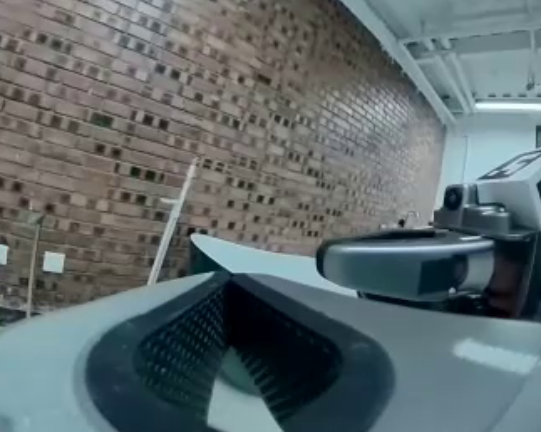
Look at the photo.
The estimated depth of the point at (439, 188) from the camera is 367.2 cm.
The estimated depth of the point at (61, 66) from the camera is 66.4 cm.
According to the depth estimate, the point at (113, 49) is 76.5 cm from the camera.
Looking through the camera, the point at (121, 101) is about 86.8 cm away.
